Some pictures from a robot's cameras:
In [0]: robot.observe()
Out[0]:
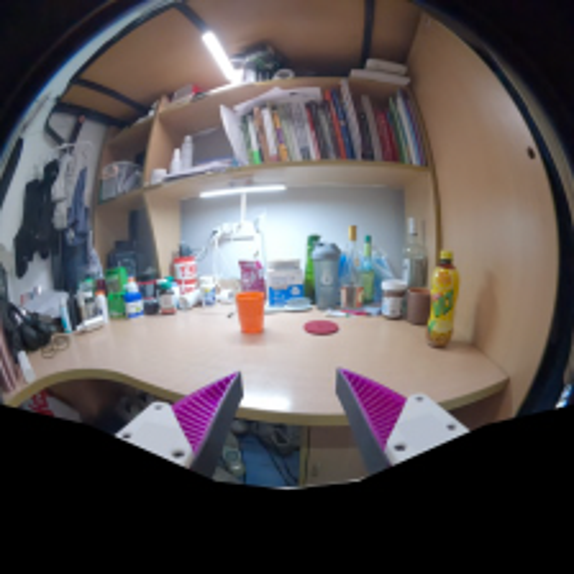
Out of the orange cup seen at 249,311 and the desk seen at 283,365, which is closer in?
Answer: Looks like the desk.
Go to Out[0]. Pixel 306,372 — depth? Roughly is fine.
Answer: It's 14 inches away.
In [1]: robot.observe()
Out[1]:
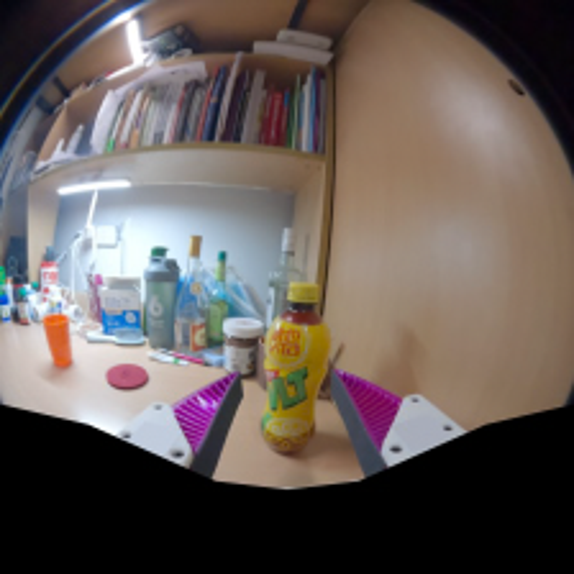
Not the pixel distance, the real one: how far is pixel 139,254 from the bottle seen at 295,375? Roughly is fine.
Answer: Best guess: 30 inches.
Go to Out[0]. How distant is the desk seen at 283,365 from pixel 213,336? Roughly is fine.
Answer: Estimated: 9 inches.
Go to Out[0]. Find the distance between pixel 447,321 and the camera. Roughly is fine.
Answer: 15 inches or so.
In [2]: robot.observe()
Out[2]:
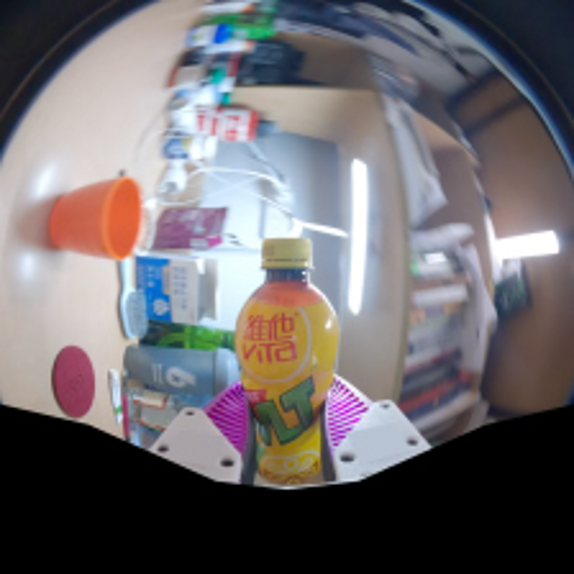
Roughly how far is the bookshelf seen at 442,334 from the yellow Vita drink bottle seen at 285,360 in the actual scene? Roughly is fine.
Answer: My estimate is 17 inches.
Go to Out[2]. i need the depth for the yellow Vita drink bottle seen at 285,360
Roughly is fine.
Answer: 3 inches, roughly.
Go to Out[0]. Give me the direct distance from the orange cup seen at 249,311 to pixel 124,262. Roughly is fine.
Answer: The distance is about 32 inches.
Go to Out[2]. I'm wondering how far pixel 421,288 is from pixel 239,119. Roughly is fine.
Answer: The distance is about 22 inches.
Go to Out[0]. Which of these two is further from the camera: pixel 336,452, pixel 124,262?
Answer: pixel 124,262
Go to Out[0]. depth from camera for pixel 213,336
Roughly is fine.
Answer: Close to 21 inches.
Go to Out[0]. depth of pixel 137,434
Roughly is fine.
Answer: It's roughly 2 inches from the lens.
